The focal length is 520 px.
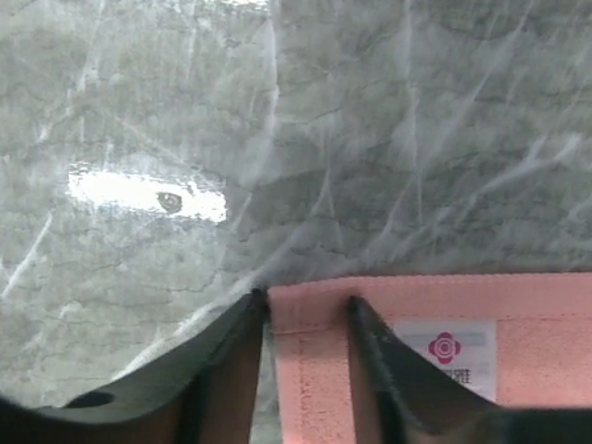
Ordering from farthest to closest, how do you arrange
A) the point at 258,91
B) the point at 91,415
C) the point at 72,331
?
the point at 72,331, the point at 258,91, the point at 91,415

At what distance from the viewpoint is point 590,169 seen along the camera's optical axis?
0.431 feet

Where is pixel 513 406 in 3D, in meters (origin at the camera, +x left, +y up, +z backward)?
(-0.069, -0.058, -0.157)

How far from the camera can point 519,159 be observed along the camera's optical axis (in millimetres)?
131

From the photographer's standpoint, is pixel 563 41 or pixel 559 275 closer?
pixel 563 41

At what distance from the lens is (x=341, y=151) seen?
13.3 cm

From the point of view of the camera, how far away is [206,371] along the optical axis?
0.090 m

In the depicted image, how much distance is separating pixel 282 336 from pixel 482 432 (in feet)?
0.395

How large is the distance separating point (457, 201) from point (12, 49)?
0.383 feet

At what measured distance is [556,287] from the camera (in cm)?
14.3

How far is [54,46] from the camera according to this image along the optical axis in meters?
0.127

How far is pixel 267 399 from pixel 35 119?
105 millimetres

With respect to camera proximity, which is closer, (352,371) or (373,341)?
(373,341)

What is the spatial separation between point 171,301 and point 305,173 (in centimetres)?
5.6

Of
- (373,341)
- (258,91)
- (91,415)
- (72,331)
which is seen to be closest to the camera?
(91,415)

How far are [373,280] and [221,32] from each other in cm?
7.6

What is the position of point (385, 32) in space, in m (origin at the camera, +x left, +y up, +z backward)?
(-0.021, 0.044, -0.122)

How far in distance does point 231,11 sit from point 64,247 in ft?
0.261

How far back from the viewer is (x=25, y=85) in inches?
5.17

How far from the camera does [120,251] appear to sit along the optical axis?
0.148 m

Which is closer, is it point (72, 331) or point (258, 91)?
point (258, 91)

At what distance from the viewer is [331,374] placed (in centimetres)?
15.8

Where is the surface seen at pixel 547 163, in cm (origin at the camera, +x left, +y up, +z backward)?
(-6.6, 1.5, -13.1)
